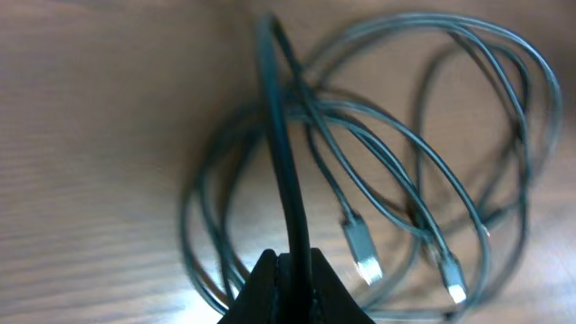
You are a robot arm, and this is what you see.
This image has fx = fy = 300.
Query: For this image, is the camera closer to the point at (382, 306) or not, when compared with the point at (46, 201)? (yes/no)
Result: no
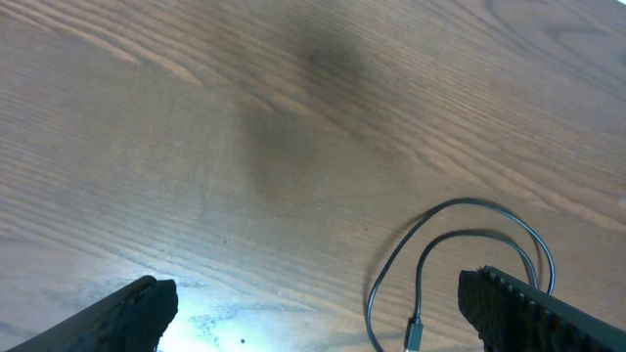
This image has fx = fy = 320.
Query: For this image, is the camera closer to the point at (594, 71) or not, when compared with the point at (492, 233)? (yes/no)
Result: no
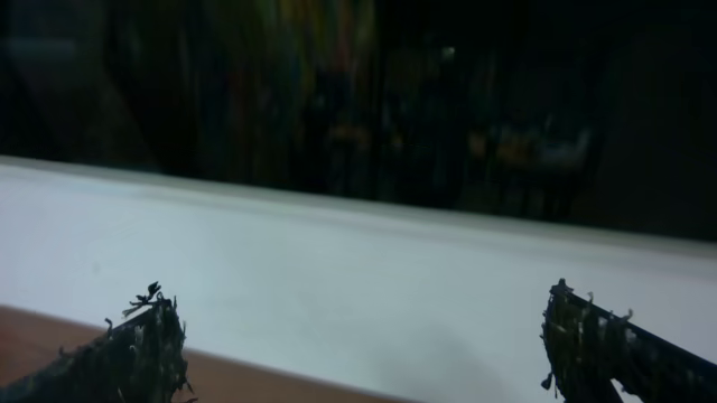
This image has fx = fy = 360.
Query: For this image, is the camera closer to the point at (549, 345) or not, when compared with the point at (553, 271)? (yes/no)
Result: yes
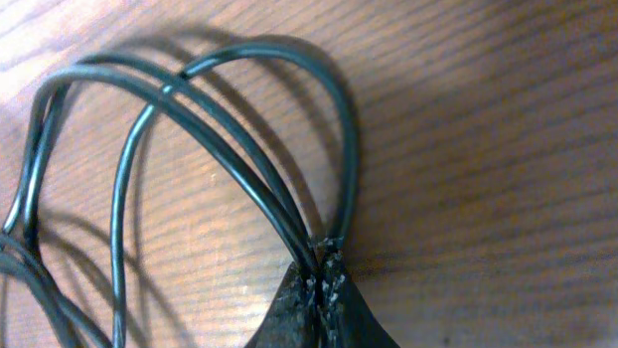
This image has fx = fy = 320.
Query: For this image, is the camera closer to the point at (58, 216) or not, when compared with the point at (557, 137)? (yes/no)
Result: no
